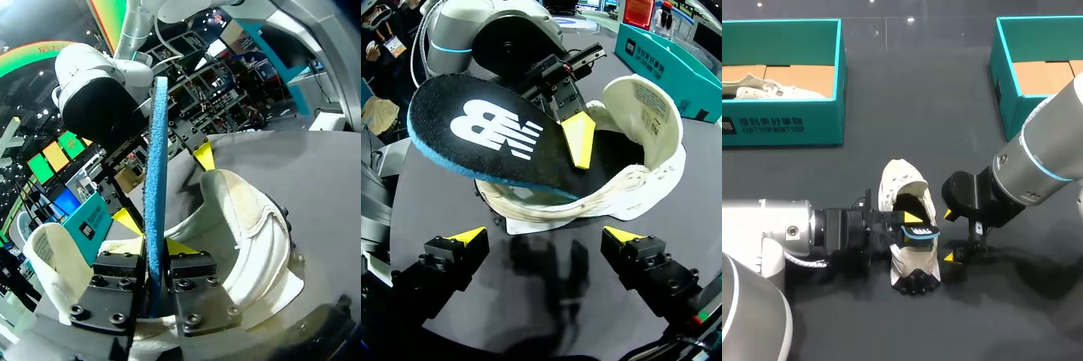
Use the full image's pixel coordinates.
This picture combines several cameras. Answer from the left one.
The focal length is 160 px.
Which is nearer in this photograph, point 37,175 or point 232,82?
point 232,82

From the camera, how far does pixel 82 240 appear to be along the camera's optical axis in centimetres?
38.2

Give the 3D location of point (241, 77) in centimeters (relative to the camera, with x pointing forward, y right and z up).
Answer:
(302.0, 152.4, 243.2)

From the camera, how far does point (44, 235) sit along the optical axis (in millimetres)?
81

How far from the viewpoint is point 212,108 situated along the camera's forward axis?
2.284 meters

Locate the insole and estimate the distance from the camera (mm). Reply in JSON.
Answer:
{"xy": [155, 150], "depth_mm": 75}

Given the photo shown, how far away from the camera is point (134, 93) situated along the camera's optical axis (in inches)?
11.07

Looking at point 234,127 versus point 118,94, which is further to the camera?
point 234,127

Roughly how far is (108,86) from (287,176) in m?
0.258

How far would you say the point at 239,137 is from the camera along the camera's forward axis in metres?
0.494

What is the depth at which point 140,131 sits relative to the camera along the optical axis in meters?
0.169

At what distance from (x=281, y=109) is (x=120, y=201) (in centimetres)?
342.9

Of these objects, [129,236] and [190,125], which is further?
[129,236]

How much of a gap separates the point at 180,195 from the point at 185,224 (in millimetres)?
294

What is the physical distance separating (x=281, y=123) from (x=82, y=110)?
2.697 meters

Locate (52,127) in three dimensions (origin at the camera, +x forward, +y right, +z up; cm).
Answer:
(475.8, -525.6, 225.1)

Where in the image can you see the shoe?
[250,218]

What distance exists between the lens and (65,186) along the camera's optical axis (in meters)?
5.187

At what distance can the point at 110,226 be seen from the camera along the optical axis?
1.853 feet
